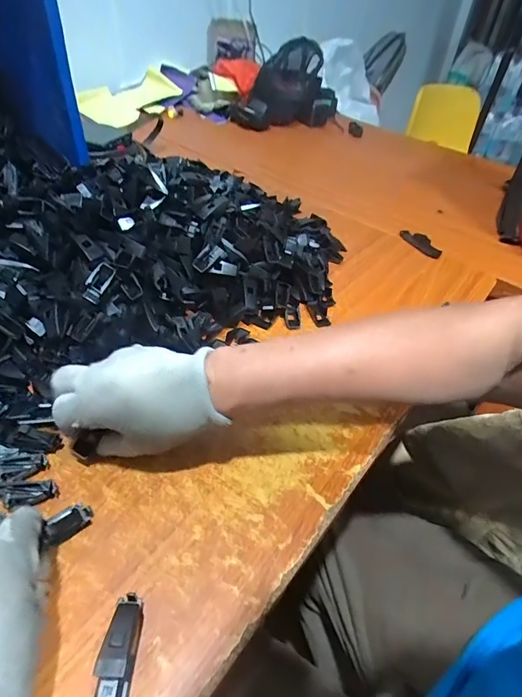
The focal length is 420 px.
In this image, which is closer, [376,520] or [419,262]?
[376,520]

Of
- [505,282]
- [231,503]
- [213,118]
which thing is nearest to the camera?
[231,503]

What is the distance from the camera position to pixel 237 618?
0.282 meters

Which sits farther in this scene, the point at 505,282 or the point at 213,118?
the point at 213,118

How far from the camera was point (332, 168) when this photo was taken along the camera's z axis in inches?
40.09

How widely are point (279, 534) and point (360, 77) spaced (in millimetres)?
1476

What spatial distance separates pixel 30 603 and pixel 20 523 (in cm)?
5.2

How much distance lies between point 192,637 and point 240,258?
356 millimetres

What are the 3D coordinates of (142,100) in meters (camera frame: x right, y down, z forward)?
(-0.283, -0.592, 0.993)

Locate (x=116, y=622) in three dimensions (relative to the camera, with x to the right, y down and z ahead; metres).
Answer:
(-0.092, 0.173, 0.264)

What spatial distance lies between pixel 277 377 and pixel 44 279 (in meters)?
0.272

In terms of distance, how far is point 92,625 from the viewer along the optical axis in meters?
0.276

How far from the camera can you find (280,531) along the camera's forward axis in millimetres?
327

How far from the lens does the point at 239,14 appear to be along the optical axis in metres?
1.068

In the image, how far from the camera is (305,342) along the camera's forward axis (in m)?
0.315

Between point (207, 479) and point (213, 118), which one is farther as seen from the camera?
point (213, 118)

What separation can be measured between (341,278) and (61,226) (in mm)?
355

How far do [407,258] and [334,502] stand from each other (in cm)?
43.0

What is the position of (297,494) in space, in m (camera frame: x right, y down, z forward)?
(0.030, 0.122, 0.350)

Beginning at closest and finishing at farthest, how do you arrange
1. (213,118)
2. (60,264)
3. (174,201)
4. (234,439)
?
(234,439) < (60,264) < (174,201) < (213,118)

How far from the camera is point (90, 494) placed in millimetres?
337

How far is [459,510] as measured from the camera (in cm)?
51.1

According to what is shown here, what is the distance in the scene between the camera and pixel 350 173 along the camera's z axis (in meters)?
0.989
